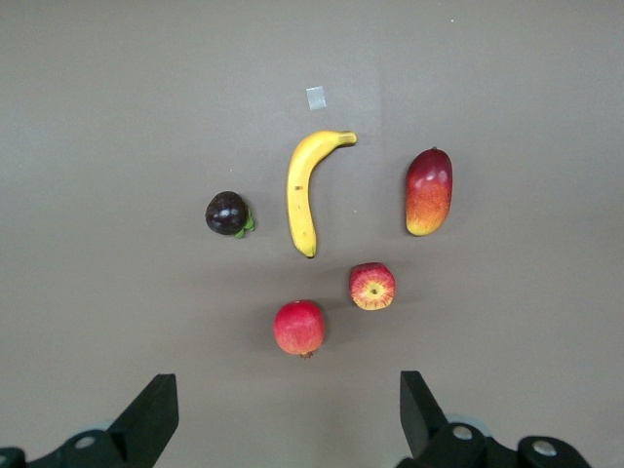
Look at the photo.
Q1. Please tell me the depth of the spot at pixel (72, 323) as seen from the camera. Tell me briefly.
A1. Roughly 24 inches.

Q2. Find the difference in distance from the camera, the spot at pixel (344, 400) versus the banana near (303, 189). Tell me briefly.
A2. About 4 inches.

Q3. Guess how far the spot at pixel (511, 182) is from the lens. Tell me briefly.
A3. Maybe 22 inches.

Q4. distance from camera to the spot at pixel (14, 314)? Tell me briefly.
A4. Its depth is about 24 inches.

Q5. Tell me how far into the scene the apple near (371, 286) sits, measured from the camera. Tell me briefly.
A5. Roughly 21 inches.

